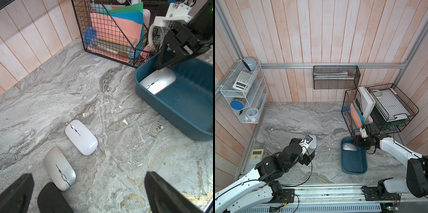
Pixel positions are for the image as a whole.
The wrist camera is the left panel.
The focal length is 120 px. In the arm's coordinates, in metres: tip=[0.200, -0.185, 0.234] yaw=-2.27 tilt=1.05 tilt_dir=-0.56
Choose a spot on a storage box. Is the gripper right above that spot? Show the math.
Storage box: at (198, 103)
Spot straight below the gripper: (111, 184)
Offset right in the image ~ 0.248 m
Offset up in the image ~ 0.172 m
Image right, in the arm's axes = (cos(yaw), sin(yaw)) = (cos(-2.27), sin(-2.27)) = (-0.644, -0.765)
Image up, in the arm's axes = (-sin(yaw), cos(yaw)) = (0.765, -0.644)
Move = offset right * image right + offset up * image up = 0.248 * (-0.644, -0.765) + 0.172 * (0.765, -0.644) = (-0.028, -0.300) m
Goal = tip + move = (0.200, -0.185) + (-0.028, -0.300) = (0.172, -0.485) m
Distance to move = sqrt((-0.028)**2 + (-0.300)**2) = 0.301 m
Lined up (within 0.02 m)? 0.301 >= 0.02, so no
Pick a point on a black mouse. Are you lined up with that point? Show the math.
Black mouse: at (52, 199)
Spot straight below the gripper: (111, 184)
Offset right in the image ~ -0.140 m
Offset up in the image ~ -0.026 m
Image right, in the arm's axes = (cos(yaw), sin(yaw)) = (cos(-2.27), sin(-2.27)) = (-0.644, -0.765)
Image up, in the arm's axes = (-sin(yaw), cos(yaw)) = (0.765, -0.644)
Move = offset right * image right + offset up * image up = -0.140 * (-0.644, -0.765) + (-0.026) * (0.765, -0.644) = (0.070, 0.124) m
Goal = tip + move = (0.200, -0.185) + (0.070, 0.124) = (0.270, -0.061) m
Distance to move = sqrt(0.070**2 + 0.124**2) = 0.142 m
Lined up (within 0.02 m)? 0.142 >= 0.02, so no
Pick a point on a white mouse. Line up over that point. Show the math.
White mouse: at (81, 137)
Spot straight below the gripper: (111, 184)
Offset right in the image ~ -0.070 m
Offset up in the image ~ 0.105 m
Image right, in the arm's axes = (cos(yaw), sin(yaw)) = (cos(-2.27), sin(-2.27)) = (-0.644, -0.765)
Image up, in the arm's axes = (-sin(yaw), cos(yaw)) = (0.765, -0.644)
Move = offset right * image right + offset up * image up = -0.070 * (-0.644, -0.765) + 0.105 * (0.765, -0.644) = (0.125, -0.014) m
Goal = tip + move = (0.200, -0.185) + (0.125, -0.014) = (0.325, -0.199) m
Distance to move = sqrt(0.125**2 + (-0.014)**2) = 0.126 m
Lined up already (within 0.02 m)? 0.126 >= 0.02, so no
